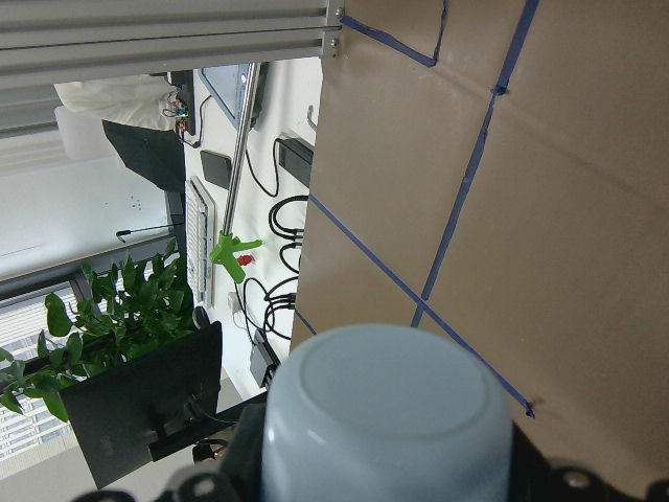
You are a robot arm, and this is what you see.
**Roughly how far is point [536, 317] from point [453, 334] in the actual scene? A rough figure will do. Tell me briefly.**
That's roughly 114 mm.

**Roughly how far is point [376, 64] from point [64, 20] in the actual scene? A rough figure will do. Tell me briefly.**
That's roughly 284 mm.

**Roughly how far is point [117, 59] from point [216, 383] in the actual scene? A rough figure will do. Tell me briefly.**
That's roughly 876 mm.

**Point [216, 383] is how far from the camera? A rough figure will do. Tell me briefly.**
Its depth is about 1139 mm.

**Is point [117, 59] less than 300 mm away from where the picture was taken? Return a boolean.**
false

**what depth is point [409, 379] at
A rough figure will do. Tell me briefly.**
Its depth is about 109 mm.

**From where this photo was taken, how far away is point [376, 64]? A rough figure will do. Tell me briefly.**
Looks like 503 mm.

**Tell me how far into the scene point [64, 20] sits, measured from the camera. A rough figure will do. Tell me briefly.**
Around 370 mm.

